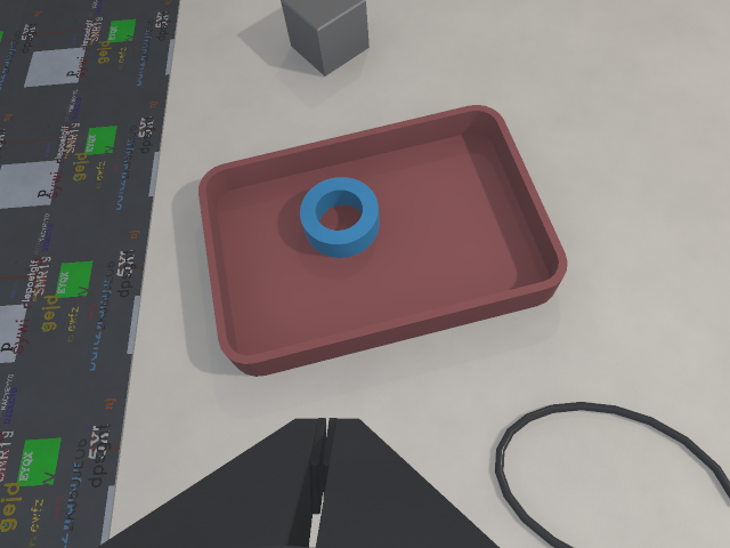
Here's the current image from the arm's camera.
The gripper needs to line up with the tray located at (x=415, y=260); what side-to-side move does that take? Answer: It's 4.2 cm to the right.
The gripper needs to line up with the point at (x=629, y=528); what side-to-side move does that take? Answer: It's 15.1 cm to the right.
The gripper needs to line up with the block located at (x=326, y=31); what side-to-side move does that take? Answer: It's 2.2 cm to the left.
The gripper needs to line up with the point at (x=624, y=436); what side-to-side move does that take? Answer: It's 15.8 cm to the right.
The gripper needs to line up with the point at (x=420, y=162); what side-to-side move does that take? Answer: It's 4.8 cm to the right.
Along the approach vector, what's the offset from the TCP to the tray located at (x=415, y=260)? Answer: 24.6 cm in the pointing direction.
